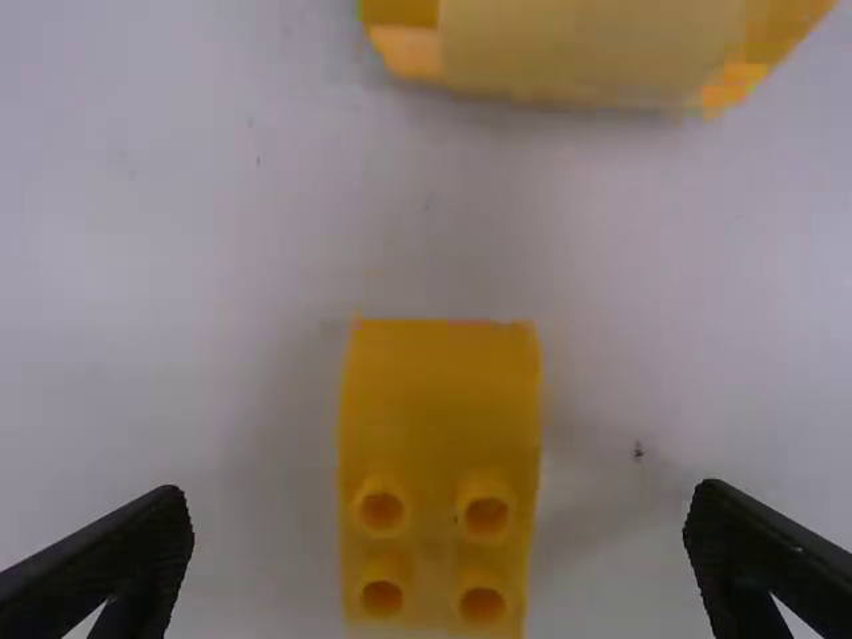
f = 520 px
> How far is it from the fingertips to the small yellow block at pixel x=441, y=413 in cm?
2.7
